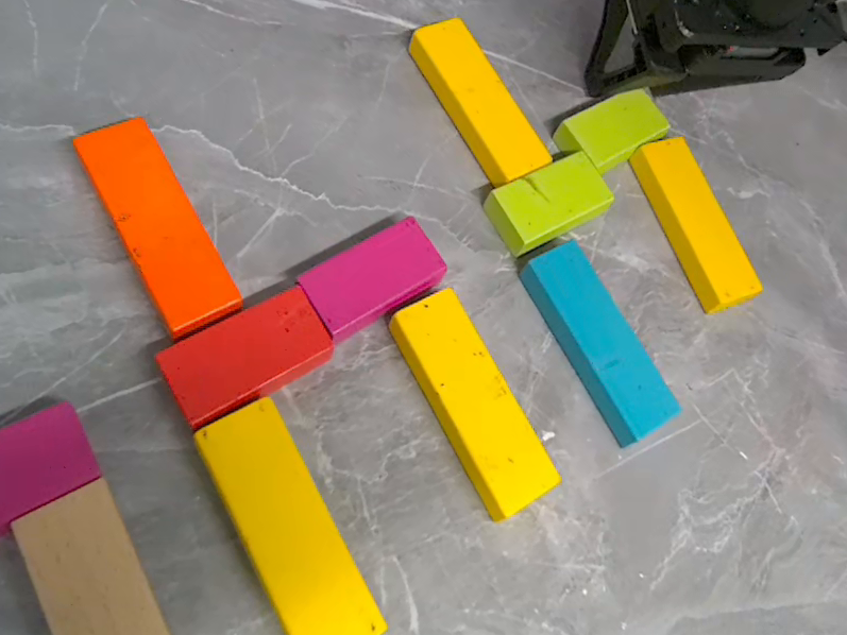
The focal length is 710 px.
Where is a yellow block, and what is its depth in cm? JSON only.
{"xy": [484, 419], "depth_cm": 29.2}
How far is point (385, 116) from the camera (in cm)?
35.5
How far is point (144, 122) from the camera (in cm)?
29.8
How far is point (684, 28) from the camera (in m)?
0.304
